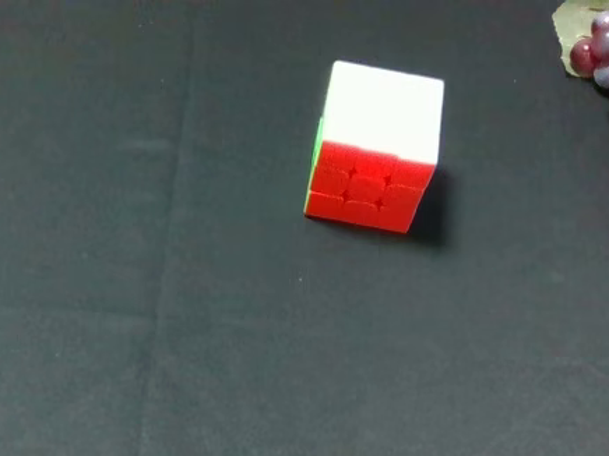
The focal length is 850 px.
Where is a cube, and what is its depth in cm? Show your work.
Position in the image: (376, 156)
Edges: (362, 224), (391, 71)
Apparent size = √((391 - 362)² + (224 - 71)²) = 156 px
Physical size ≈ 7.6 cm
Depth = focal length × physical size / apparent size = 850 × 7.6 / 156 = 41.4 cm
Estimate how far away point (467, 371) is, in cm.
40.7
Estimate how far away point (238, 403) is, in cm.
38.8
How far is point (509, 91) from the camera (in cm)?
51.1
